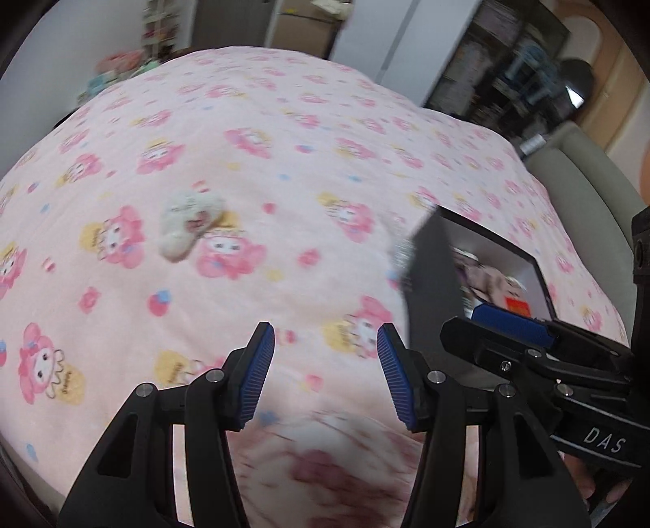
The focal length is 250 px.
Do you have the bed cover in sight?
Yes
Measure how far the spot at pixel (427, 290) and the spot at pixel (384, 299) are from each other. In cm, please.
5.9 centimetres
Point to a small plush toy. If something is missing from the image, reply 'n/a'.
(188, 230)
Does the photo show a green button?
No
